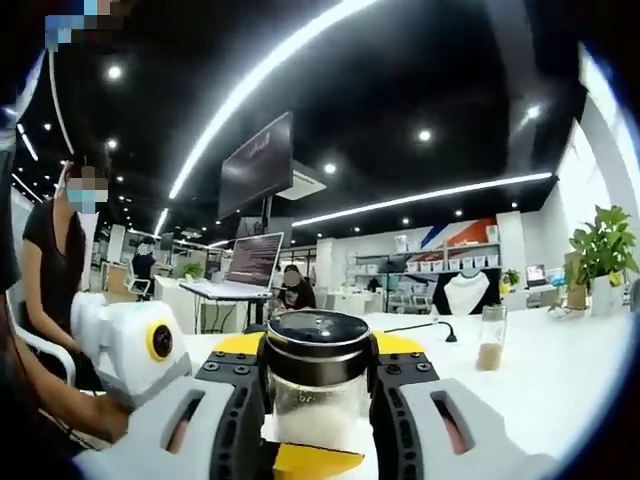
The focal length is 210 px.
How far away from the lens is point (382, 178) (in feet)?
11.967

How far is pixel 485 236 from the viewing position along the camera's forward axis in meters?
3.784

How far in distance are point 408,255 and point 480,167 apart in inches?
114.46

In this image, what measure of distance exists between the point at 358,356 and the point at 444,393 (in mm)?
45

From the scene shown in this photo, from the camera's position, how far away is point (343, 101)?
2062 millimetres

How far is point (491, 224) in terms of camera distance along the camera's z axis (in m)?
3.750

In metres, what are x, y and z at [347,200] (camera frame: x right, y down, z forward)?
(0.658, -0.882, 4.617)

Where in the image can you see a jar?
(490, 350)

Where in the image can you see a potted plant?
(605, 250)

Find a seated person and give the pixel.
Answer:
[50,260]

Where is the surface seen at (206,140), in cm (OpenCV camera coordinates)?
(-140.4, -125.8, 218.7)

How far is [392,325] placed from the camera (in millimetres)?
799

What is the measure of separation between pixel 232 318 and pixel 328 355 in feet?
7.059

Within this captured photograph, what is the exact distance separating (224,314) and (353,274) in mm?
4308

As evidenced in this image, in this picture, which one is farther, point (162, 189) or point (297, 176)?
point (162, 189)

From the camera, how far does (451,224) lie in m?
4.594

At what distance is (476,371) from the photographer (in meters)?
0.245

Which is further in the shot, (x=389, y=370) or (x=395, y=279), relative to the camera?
(x=395, y=279)

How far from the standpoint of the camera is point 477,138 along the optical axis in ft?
7.152

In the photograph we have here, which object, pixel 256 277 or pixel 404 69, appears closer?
pixel 256 277
